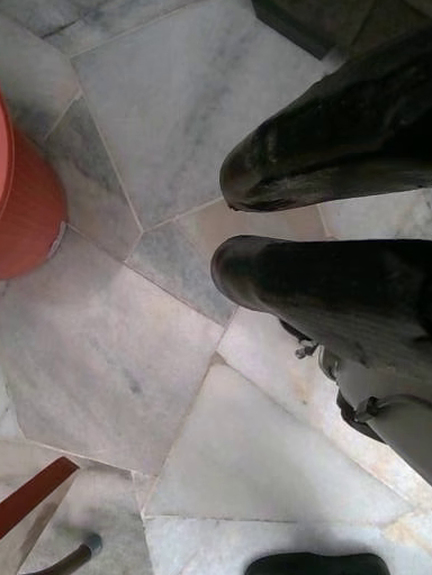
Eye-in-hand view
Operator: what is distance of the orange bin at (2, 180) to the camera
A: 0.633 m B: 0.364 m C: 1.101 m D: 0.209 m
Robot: B
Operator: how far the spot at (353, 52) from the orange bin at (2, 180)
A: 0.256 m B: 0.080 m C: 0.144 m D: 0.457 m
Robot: D
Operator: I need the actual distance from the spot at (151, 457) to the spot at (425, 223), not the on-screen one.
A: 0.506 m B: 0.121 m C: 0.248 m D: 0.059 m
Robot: A
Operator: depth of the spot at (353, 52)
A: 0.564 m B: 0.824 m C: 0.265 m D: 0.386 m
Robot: A
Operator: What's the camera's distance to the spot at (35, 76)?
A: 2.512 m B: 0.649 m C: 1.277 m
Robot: B
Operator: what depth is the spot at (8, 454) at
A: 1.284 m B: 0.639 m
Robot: B
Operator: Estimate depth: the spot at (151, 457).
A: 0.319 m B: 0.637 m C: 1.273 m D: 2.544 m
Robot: B
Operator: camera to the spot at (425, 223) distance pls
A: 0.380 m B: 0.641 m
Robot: B
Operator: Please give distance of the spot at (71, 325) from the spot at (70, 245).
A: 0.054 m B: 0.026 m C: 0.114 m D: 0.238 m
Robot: C
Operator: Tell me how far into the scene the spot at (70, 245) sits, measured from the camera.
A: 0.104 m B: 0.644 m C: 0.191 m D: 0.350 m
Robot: B
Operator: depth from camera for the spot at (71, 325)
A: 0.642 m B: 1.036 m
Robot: A
